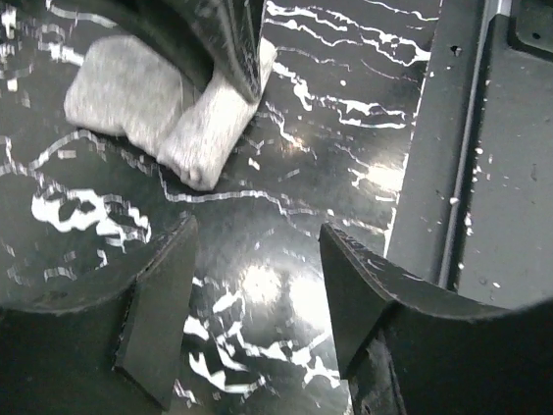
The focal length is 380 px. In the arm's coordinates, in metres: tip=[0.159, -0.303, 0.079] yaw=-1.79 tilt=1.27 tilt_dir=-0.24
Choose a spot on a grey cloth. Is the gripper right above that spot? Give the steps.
Grey cloth: at (195, 150)
Where the gripper would land: (252, 267)
Gap right in the picture ≈ -0.032 m
Gap up in the picture ≈ 0.051 m
Picture right, in the arm's axes = (cos(yaw), sin(yaw)) = (cos(-1.79), sin(-1.79)) = (-0.217, -0.976)
Picture up, in the arm's axes = (-sin(yaw), cos(yaw)) = (0.976, -0.217)
Move = gap right × picture right + gap up × picture up = -0.032 × (-0.217, -0.976) + 0.051 × (0.976, -0.217) = (0.057, 0.020) m
Target = tip + move = (0.159, -0.303) + (0.057, 0.020) = (0.216, -0.283) m
Distance to move = √(0.057² + 0.020²) = 0.060 m
Lined up (within 0.02 m)? 0.060 ≥ 0.02, so no
